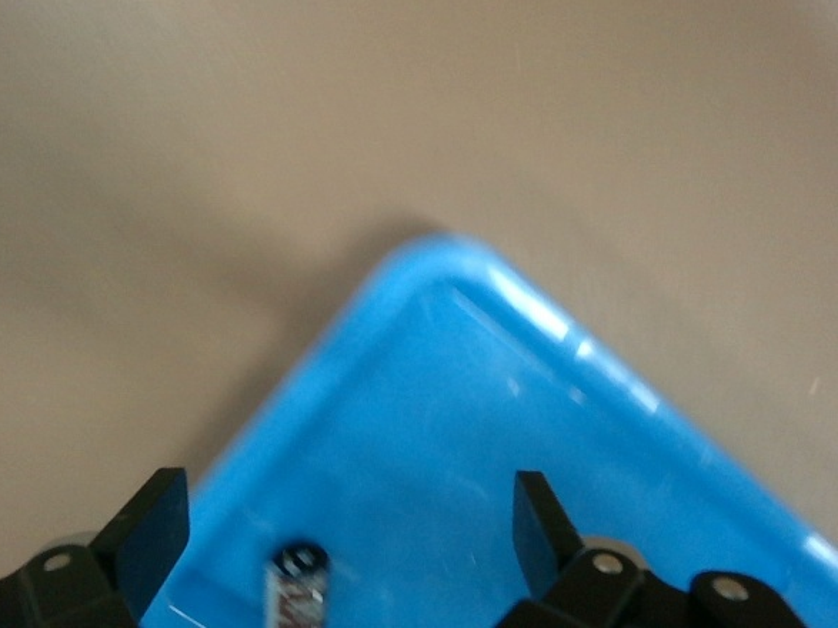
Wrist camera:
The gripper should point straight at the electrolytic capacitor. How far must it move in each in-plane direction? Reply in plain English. The offset is 3.0 cm to the left and 7.5 cm down.
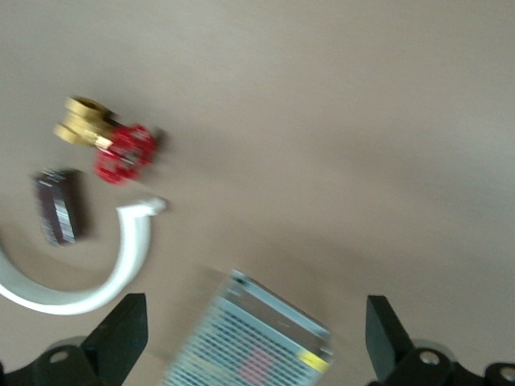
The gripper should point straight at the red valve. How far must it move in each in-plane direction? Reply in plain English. The offset is 11.0 cm to the left and 6.0 cm up.
